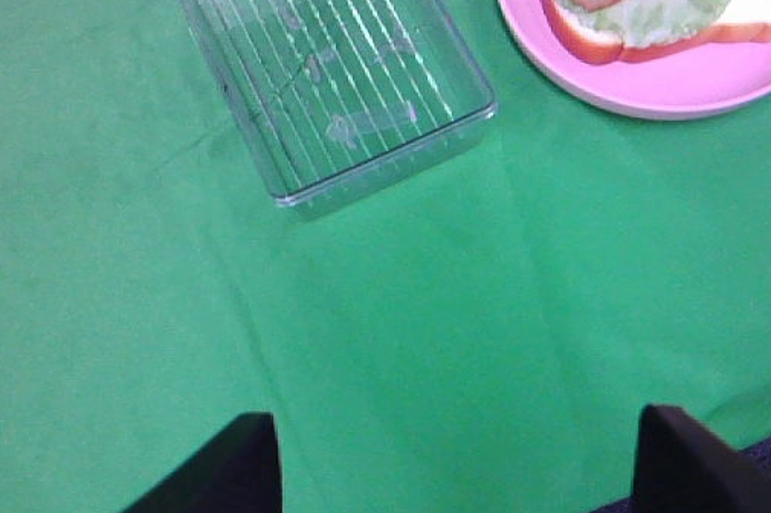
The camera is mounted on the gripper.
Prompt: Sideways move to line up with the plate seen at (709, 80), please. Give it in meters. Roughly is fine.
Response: Estimate: 0.16 m to the right.

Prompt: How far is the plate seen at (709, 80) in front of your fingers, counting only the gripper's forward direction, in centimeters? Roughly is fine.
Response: Something like 36 cm.

